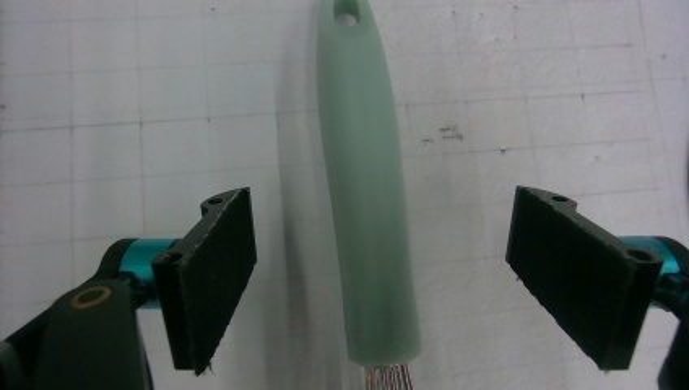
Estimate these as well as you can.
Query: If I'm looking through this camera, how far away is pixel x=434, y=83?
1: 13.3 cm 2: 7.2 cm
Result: 1
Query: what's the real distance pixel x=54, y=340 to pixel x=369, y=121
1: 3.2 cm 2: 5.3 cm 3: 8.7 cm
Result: 3
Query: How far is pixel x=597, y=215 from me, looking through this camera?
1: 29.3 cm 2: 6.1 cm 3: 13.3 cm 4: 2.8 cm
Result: 3
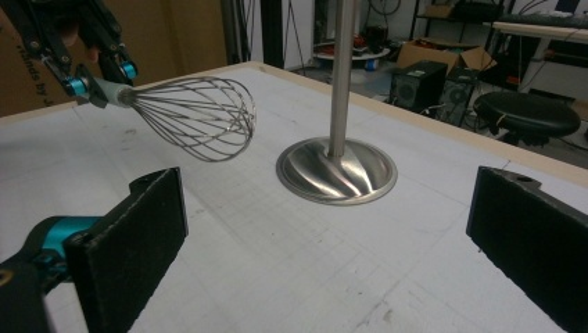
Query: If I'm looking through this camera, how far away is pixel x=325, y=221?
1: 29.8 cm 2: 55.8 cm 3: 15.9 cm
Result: 1
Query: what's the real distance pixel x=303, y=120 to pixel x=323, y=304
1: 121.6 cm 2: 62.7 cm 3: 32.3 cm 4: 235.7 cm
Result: 3
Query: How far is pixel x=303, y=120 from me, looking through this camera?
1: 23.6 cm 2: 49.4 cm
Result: 2
